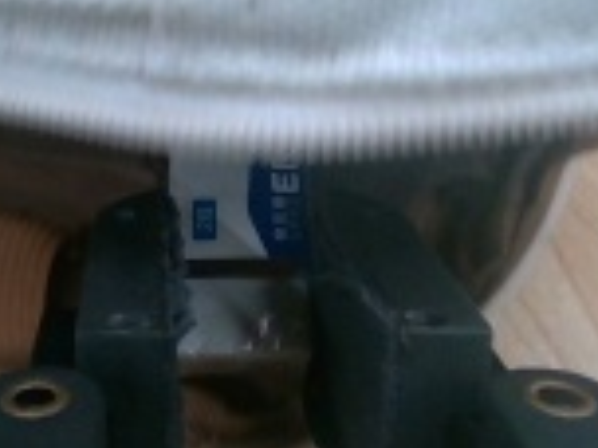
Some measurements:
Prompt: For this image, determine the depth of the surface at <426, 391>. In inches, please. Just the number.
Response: 3.0

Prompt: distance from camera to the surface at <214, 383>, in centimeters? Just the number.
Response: 10.1

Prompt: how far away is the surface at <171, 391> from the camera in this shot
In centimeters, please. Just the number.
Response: 7.5

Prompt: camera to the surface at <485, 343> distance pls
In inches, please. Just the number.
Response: 3.0

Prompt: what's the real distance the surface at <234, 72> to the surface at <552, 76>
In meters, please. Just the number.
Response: 0.024

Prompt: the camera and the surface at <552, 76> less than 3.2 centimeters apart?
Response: no

